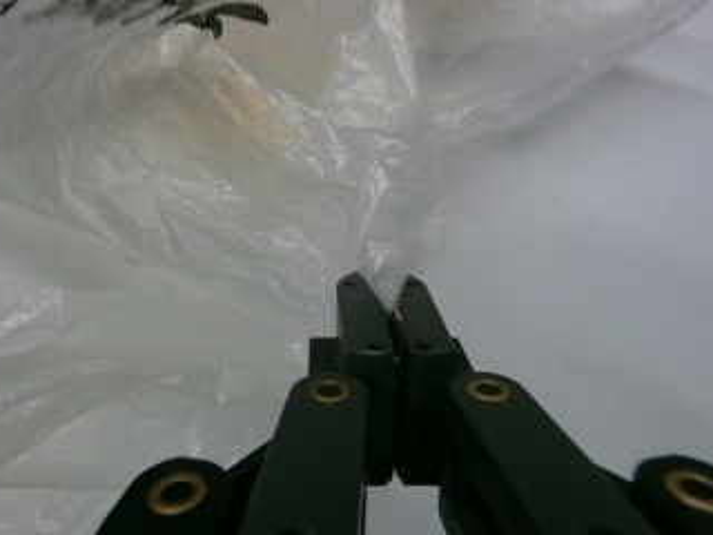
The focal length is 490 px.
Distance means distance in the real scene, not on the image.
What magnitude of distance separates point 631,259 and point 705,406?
57 millimetres

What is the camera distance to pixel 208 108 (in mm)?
205

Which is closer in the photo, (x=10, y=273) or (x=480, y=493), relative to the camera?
(x=480, y=493)

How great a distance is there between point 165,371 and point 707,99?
0.267 metres

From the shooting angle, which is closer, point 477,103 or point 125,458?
point 125,458

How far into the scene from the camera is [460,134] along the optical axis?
229 millimetres

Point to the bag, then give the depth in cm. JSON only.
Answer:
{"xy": [190, 188], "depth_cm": 19.1}

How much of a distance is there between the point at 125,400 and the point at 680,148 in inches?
9.79

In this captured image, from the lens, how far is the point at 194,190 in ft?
0.625

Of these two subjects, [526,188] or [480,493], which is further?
[526,188]

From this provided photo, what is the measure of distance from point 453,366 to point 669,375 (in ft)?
0.410

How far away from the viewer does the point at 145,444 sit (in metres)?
0.158

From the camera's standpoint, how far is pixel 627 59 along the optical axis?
25.5 cm

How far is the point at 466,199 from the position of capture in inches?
8.25

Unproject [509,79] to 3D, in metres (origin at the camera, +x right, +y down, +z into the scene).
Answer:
(0.074, -0.092, 0.239)

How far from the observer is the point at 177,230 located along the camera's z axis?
0.607 ft

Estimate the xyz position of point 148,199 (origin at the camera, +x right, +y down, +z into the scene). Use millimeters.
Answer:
(-84, -27, 191)

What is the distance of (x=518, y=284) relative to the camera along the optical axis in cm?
18.5
